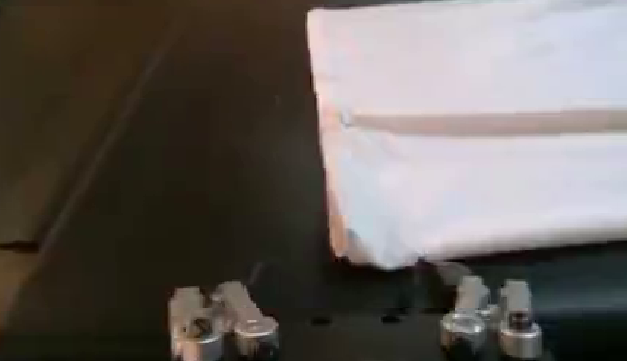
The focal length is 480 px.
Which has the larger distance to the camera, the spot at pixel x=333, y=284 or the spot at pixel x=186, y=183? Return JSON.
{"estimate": "spot at pixel x=186, y=183"}
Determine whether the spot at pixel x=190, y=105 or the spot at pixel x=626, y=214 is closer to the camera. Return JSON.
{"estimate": "spot at pixel x=626, y=214"}
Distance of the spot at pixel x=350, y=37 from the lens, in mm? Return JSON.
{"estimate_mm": 454}
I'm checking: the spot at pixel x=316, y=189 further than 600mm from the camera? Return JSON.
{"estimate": false}
